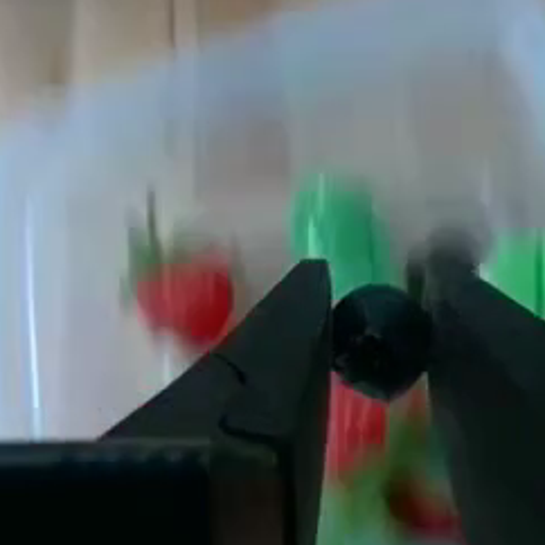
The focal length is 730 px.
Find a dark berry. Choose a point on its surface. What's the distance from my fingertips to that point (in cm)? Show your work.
Where the fingertips would meet: pixel (391, 298), depth: about 11.0 cm
Dark berry: pixel (379, 334), depth: about 9.5 cm
Ahead = object depth - fingertip depth = 9.5 - 11.0 = -1.5 cm
Right of the fingertips: about -0.3 cm
Down from the fingertips: about 0.2 cm
Straight-line distance = sqrt(ahead^2 + right^2 + down^2) = sqrt((-1.5)^2 + (-0.3)^2 + 0.2^2) = 1.5 cm
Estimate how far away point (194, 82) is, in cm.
29.3
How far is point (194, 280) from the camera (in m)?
0.237
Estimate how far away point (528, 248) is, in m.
0.199
